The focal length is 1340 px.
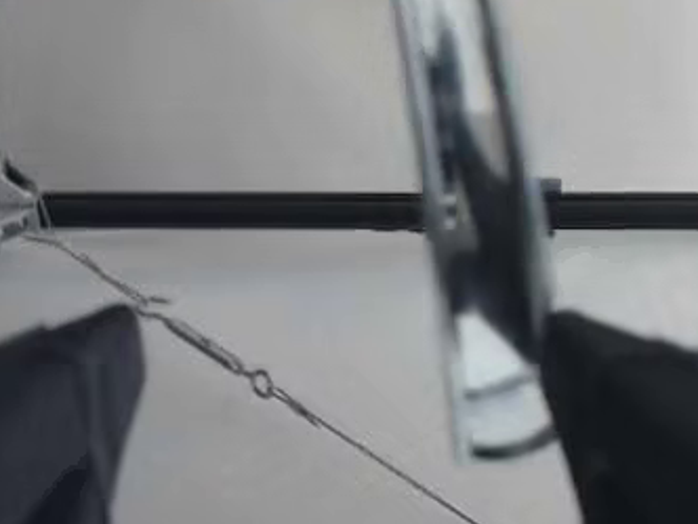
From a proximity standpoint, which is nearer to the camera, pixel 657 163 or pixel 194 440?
pixel 194 440

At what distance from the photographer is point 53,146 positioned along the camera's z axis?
41.50 inches

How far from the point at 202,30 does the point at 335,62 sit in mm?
103

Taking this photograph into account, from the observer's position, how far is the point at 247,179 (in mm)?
1060

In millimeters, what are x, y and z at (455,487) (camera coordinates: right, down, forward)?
(64, 135, 799)

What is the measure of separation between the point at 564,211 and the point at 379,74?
18.1cm

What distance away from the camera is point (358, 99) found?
3.406 ft

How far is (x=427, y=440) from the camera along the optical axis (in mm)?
829

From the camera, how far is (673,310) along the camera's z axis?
90.3cm

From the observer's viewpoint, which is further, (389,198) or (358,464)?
(389,198)

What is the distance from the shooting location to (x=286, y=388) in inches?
33.67

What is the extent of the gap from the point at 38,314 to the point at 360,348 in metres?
0.215

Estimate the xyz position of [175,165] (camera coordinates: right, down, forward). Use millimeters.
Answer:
(-136, -76, 1058)

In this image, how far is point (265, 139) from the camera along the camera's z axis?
104.9 cm

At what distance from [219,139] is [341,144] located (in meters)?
0.095

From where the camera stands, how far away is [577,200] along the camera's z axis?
97.0 centimetres

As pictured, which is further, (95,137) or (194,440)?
(95,137)

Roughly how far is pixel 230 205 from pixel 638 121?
1.064ft

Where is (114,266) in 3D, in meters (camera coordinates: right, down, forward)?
(-0.165, 0.003, 0.947)

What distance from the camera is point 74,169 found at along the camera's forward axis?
1.060 metres

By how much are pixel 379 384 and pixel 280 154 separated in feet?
0.845
